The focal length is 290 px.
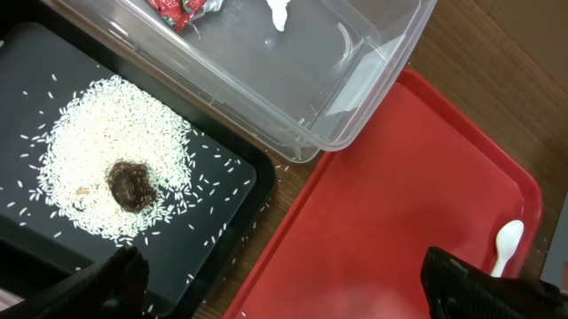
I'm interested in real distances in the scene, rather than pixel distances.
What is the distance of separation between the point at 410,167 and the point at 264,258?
0.201 metres

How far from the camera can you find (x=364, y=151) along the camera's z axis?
32.7 centimetres

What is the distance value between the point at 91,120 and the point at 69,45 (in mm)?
71

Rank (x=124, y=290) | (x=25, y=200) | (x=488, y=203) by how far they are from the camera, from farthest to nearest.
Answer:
(x=488, y=203) > (x=25, y=200) > (x=124, y=290)

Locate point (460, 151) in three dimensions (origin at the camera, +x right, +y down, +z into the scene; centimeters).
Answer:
(22.3, -1.1, 36.4)

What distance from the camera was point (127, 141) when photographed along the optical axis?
0.856 ft

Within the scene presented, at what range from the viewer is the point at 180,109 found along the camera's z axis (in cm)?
27.0

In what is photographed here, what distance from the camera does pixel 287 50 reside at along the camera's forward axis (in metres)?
0.309

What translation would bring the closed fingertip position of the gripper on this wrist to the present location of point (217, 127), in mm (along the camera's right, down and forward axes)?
(-62, -65, 177)

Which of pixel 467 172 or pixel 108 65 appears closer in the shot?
pixel 108 65

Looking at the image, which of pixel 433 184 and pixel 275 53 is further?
pixel 433 184

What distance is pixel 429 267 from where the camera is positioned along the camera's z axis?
90 millimetres

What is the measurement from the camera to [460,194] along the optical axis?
36.0 centimetres

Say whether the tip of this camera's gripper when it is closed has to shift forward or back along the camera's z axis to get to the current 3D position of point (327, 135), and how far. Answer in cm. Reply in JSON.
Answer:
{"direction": "forward", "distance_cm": 14.1}

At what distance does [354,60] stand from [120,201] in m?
0.279

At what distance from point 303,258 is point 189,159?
0.153 m

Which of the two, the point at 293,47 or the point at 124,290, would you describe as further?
the point at 293,47

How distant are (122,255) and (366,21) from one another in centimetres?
34.3

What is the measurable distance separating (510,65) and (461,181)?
0.193 m

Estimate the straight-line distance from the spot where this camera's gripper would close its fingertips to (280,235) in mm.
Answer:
196

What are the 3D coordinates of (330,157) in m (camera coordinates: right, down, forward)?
(0.050, -0.004, 0.313)

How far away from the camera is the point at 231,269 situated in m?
0.281

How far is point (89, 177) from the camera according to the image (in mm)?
251

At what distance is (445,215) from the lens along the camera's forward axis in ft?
1.155

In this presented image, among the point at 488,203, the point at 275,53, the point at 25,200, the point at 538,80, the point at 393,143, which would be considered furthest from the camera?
the point at 538,80

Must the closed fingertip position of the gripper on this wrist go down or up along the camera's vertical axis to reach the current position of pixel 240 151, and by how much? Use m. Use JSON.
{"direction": "up", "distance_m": 0.043}

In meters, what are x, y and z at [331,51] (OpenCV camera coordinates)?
(0.052, -0.123, 0.324)
